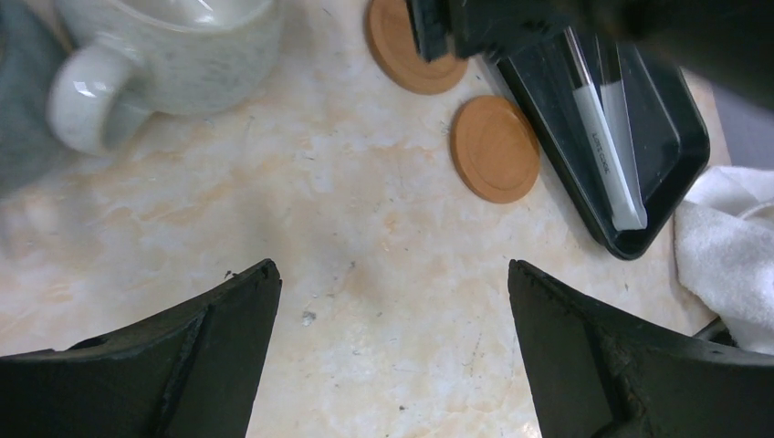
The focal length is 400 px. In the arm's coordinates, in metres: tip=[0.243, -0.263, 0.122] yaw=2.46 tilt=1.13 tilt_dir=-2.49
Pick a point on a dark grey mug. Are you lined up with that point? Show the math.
Dark grey mug: at (33, 152)
Where the gripper would land, going straight down: (315, 281)
Offset right in the picture ≈ -0.127 m
Offset up in the picture ≈ 0.042 m
Picture right, in the arm's axes = (cos(yaw), sin(yaw)) = (cos(2.46), sin(2.46)) = (-0.777, 0.630)
Picture up, in the arm's axes = (-sin(yaw), cos(yaw)) = (-0.630, -0.777)
Move = offset right × picture right + offset up × picture up = -0.127 × (-0.777, 0.630) + 0.042 × (-0.630, -0.777) = (0.072, -0.113) m
Goal = tip + move = (0.243, -0.263) + (0.072, -0.113) = (0.315, -0.376) m
Distance to move = √(0.072² + (-0.113)²) = 0.134 m
Lined up (within 0.02 m)? 0.134 ≥ 0.02, so no
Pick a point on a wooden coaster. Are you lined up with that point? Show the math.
Wooden coaster: at (496, 155)
Where the gripper would land, going straight down: (315, 281)
Offset right in the picture ≈ 0.142 m
Offset up in the picture ≈ 0.103 m
Picture right, in the arm's axes = (cos(yaw), sin(yaw)) = (cos(2.46), sin(2.46)) = (-0.777, 0.630)
Picture up, in the arm's axes = (-sin(yaw), cos(yaw)) = (-0.630, -0.777)
Move = offset right × picture right + offset up × picture up = 0.142 × (-0.777, 0.630) + 0.103 × (-0.630, -0.777) = (-0.175, 0.009) m
Goal = tip + move = (0.243, -0.263) + (-0.175, 0.009) = (0.068, -0.254) m
Distance to move = √((-0.175)² + 0.009²) = 0.175 m
Lined up (within 0.02 m)? 0.175 ≥ 0.02, so no
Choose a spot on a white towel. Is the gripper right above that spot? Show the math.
White towel: at (724, 214)
Where the gripper would land, going straight down: (315, 281)
Offset right in the picture ≈ 0.420 m
Offset up in the picture ≈ 0.074 m
Picture right, in the arm's axes = (cos(yaw), sin(yaw)) = (cos(2.46), sin(2.46)) = (-0.777, 0.630)
Picture up, in the arm's axes = (-sin(yaw), cos(yaw)) = (-0.630, -0.777)
Move = offset right × picture right + offset up × picture up = 0.420 × (-0.777, 0.630) + 0.074 × (-0.630, -0.777) = (-0.373, 0.207) m
Goal = tip + move = (0.243, -0.263) + (-0.373, 0.207) = (-0.130, -0.056) m
Distance to move = √((-0.373)² + 0.207²) = 0.427 m
Lined up (within 0.02 m)? 0.427 ≥ 0.02, so no
